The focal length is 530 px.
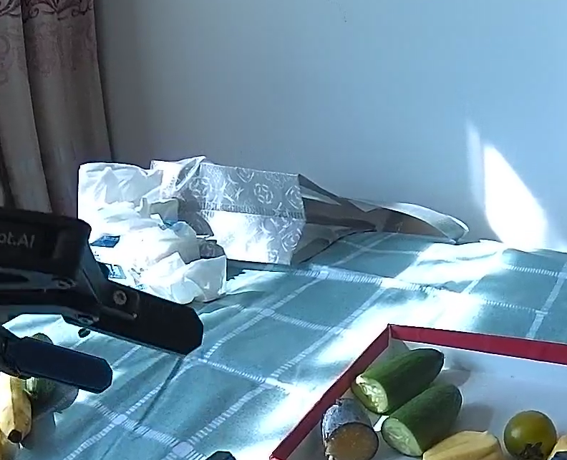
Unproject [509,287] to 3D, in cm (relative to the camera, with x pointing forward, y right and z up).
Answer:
(55.5, 24.9, -6.0)

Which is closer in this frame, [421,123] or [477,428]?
[477,428]

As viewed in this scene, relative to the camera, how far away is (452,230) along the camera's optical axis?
698mm

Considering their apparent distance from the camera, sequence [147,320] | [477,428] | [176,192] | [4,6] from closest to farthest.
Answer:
1. [147,320]
2. [477,428]
3. [176,192]
4. [4,6]

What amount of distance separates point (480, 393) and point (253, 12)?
88.3 centimetres

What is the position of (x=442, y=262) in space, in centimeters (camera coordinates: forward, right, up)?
(64.7, 19.7, -3.8)

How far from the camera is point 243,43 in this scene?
1.057 meters

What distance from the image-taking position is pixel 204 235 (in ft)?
2.512

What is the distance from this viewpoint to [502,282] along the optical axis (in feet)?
1.865

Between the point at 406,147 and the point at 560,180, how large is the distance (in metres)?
0.271

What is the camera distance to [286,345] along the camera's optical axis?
1.676 ft

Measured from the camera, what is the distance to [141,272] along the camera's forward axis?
0.688 m

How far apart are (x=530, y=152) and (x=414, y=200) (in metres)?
0.231

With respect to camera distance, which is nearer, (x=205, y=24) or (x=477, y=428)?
(x=477, y=428)

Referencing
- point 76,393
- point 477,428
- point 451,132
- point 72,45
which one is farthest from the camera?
point 72,45

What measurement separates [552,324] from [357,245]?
32.7 cm

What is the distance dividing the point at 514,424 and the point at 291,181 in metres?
0.438

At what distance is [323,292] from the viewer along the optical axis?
2.028ft

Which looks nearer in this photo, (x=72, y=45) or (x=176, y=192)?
(x=176, y=192)

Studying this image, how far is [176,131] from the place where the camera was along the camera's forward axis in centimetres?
124.7

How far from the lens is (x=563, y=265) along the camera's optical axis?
590 mm

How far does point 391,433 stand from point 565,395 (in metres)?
0.147

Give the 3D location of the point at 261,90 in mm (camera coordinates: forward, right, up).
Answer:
(1062, -51, 282)
